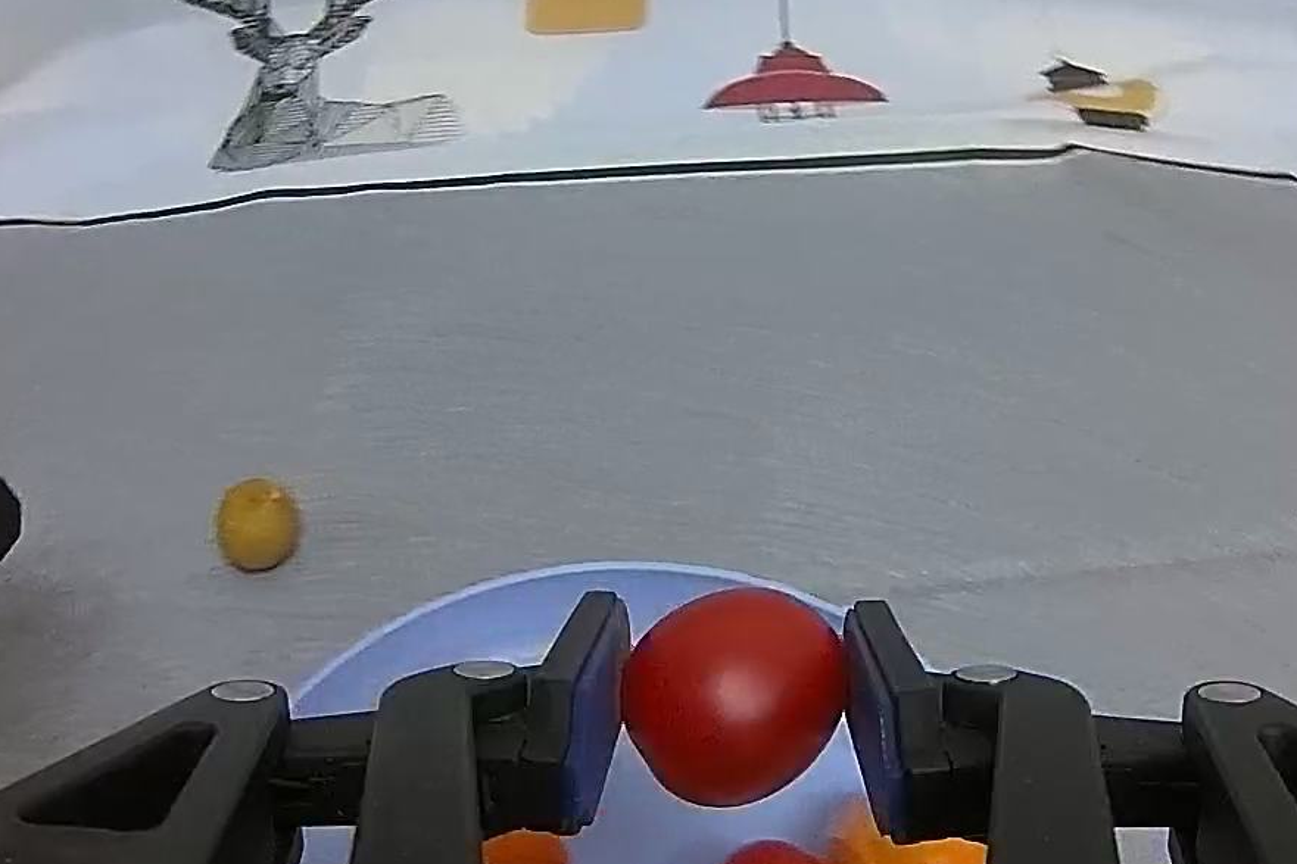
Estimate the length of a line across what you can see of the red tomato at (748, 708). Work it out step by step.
True size ≈ 2.6 cm
Edges: (679, 605), (795, 779)
Size in the image = √((795 − 679)² + (779 − 605)²) = 209 px
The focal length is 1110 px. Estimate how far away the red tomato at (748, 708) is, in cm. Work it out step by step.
Depth = focal length × true size ÷ size in the image = 1110 × 2.6 ÷ 209 = 13.8 cm
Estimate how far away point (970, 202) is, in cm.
44.1
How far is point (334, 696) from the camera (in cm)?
26.0
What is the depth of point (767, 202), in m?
0.446
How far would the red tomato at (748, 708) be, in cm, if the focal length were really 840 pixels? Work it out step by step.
Depth = focal length × true size ÷ size in the image = 840 × 2.6 ÷ 209 = 10.4 cm
